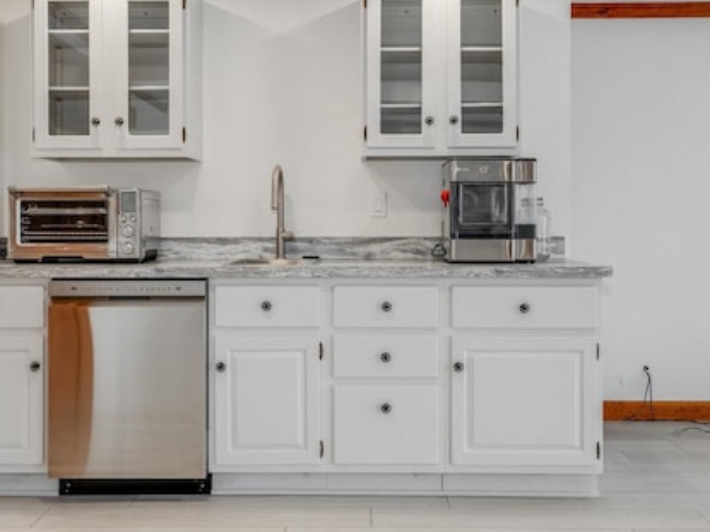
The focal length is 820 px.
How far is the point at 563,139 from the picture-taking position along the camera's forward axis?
3794 mm

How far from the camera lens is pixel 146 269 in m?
3.20

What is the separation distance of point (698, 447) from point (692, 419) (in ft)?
1.79

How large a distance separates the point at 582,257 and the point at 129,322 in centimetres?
246

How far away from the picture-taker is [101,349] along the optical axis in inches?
125

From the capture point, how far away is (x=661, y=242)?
4508 mm

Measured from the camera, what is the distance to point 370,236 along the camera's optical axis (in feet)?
12.5

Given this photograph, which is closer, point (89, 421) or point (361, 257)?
point (89, 421)

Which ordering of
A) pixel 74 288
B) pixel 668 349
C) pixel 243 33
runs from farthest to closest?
pixel 668 349, pixel 243 33, pixel 74 288

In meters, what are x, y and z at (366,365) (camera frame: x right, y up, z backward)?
(0.05, -0.38, -3.24)

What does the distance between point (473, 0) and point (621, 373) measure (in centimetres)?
224

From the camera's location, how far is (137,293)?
10.4 feet

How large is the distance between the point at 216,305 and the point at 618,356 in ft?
7.89

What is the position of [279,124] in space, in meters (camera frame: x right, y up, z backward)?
(-0.35, 0.66, -3.78)

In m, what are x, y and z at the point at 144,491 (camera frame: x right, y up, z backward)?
(-0.83, -0.89, -3.29)

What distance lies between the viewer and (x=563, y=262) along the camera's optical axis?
359 centimetres

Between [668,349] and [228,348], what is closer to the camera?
[228,348]

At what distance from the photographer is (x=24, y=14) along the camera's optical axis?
371cm

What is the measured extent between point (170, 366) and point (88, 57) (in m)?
1.37

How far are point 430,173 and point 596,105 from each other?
1.26 meters

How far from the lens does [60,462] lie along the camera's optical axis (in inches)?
126

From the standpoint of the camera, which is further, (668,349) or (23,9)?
(668,349)

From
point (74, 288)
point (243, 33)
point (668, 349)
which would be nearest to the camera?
point (74, 288)
